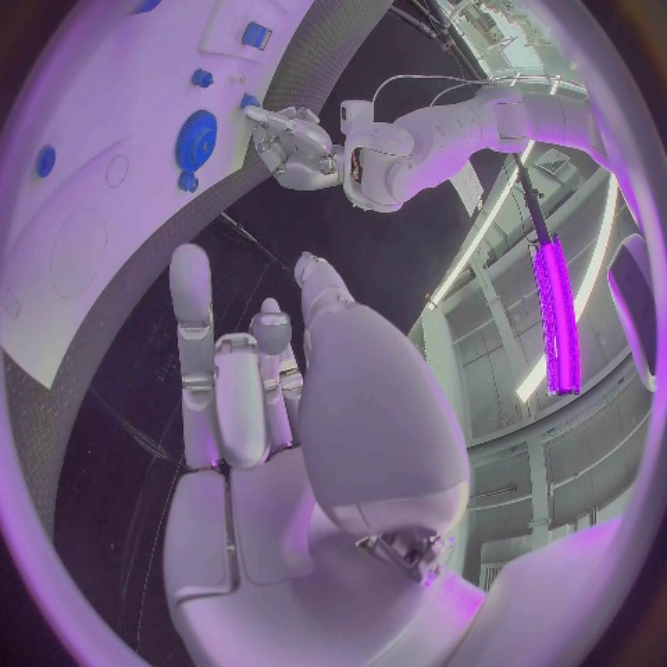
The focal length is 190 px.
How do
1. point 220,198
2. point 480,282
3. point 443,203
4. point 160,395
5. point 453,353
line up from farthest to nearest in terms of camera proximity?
point 453,353 → point 480,282 → point 443,203 → point 160,395 → point 220,198

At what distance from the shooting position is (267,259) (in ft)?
3.11

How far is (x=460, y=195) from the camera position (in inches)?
32.50

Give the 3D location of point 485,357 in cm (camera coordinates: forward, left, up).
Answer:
(216.1, -232.6, -28.7)

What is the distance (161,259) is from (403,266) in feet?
3.53

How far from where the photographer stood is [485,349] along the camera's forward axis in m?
2.19

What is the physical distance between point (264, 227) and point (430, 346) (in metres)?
1.98

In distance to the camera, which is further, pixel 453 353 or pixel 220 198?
pixel 453 353

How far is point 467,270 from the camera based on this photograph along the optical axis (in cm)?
256.0

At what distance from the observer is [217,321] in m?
0.72

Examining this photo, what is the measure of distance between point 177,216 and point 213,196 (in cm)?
9.0

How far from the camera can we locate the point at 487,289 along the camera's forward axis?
6.309 feet

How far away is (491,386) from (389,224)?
2.38 metres

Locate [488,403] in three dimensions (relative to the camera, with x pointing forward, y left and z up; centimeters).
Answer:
(186.8, -213.2, -74.3)

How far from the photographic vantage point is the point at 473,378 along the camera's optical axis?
225.4 centimetres

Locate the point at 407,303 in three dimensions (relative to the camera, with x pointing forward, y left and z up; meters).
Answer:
(1.098, -0.503, 0.148)

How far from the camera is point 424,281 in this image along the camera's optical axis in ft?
3.42

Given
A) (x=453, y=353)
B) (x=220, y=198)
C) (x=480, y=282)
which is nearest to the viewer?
(x=220, y=198)

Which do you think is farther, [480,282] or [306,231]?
[480,282]

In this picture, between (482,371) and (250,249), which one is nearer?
(250,249)

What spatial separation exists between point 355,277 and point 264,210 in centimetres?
56.4

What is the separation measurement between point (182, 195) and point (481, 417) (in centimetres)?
299.7

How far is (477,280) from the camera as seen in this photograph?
2452mm
